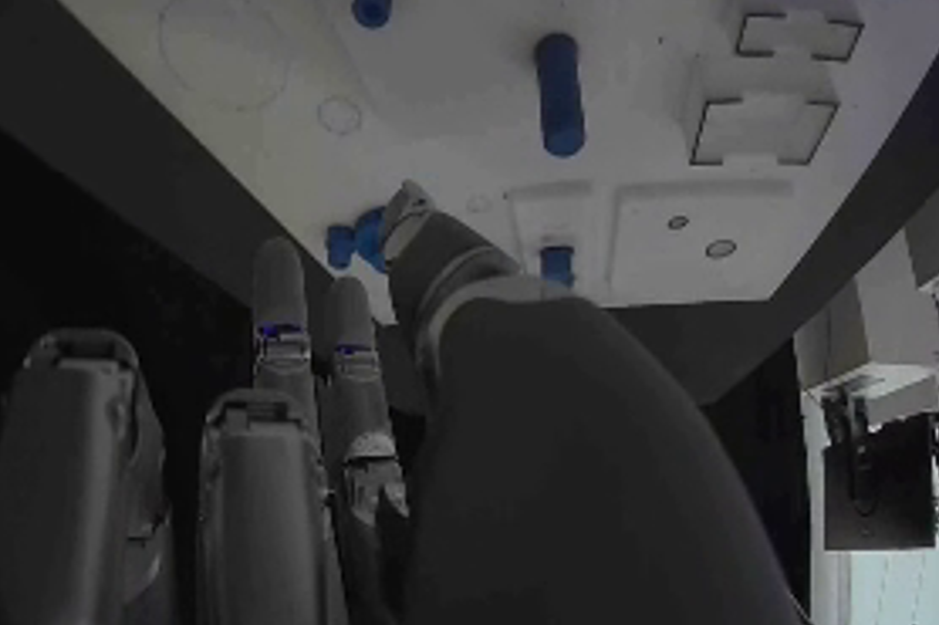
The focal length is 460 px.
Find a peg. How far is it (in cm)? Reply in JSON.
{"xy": [559, 86], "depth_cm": 14.8}
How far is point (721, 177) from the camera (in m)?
0.221
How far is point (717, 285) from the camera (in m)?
0.332
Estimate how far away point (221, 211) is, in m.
0.291
